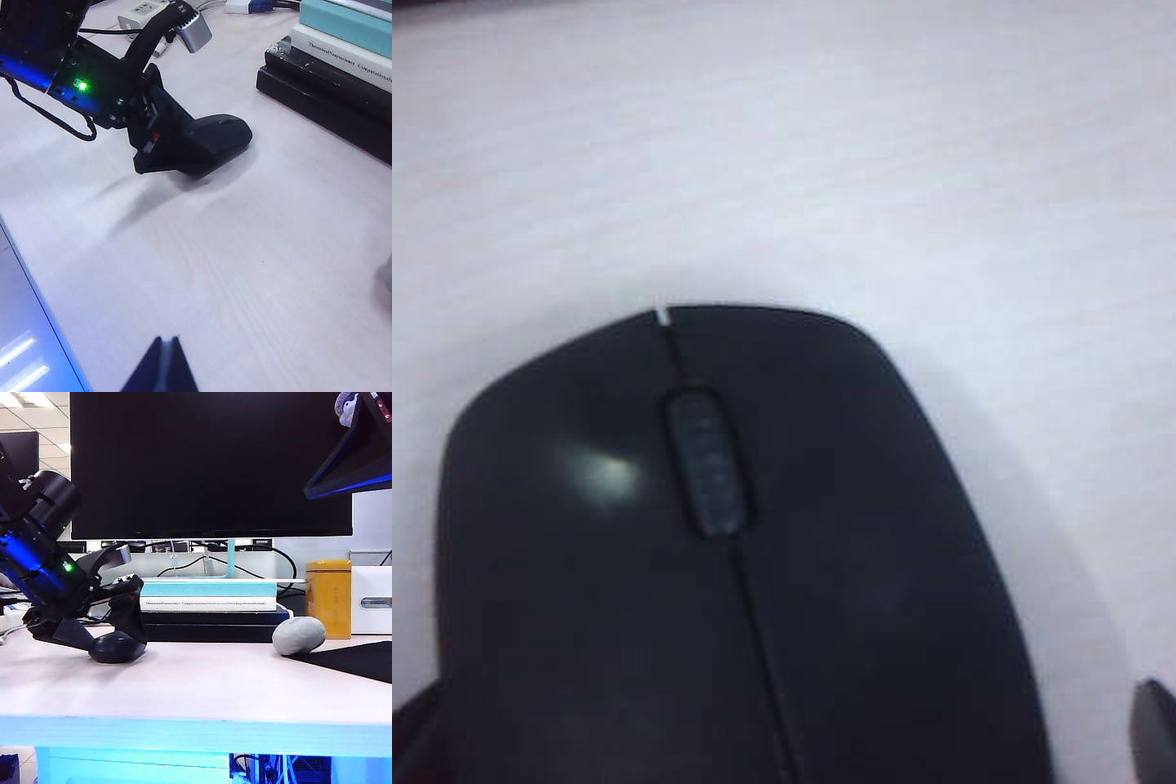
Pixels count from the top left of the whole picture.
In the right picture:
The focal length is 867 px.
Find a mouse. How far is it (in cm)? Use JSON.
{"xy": [734, 592], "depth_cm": 9.2}
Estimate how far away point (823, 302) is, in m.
0.137
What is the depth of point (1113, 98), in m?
0.164
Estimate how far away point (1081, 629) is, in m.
0.129
